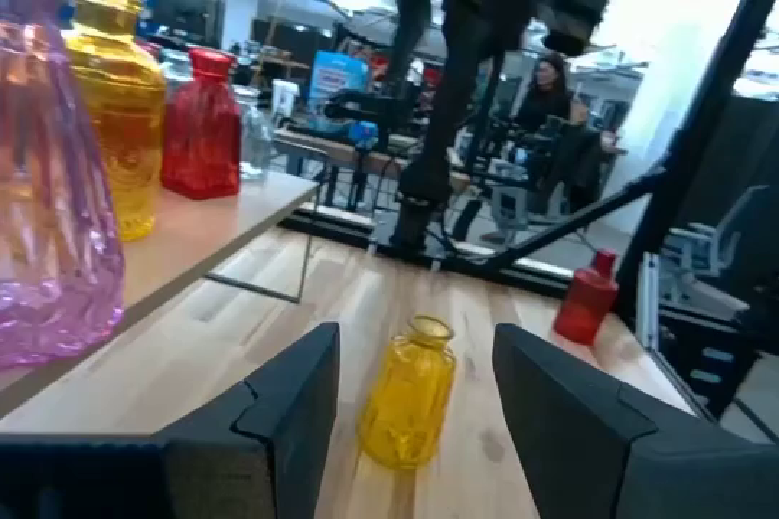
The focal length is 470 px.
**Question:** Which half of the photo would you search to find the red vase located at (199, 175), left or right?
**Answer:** Left.

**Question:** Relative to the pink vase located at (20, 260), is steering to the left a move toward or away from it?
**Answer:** Toward.

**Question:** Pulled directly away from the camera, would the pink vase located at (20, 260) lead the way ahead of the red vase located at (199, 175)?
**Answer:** No.

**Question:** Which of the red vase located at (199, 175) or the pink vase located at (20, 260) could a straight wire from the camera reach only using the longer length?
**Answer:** The red vase.

